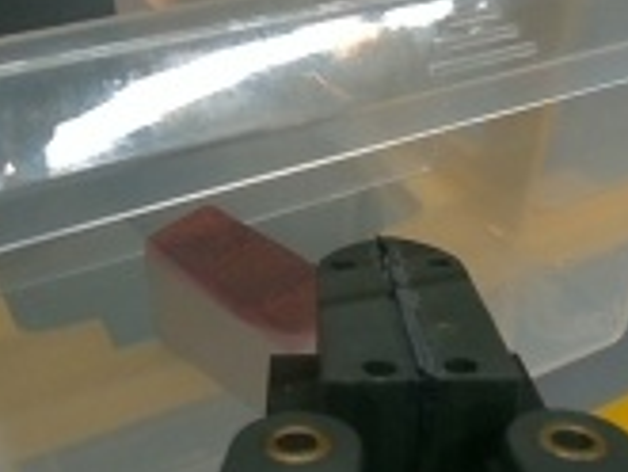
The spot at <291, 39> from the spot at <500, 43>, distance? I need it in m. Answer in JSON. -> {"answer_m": 0.025}
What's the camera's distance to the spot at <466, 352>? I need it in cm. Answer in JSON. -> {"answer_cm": 8.4}
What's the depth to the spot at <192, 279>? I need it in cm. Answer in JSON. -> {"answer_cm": 10.7}
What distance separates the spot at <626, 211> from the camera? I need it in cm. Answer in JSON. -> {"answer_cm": 16.6}
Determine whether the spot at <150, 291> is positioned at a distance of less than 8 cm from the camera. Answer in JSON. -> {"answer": false}
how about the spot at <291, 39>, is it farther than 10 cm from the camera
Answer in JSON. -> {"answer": false}
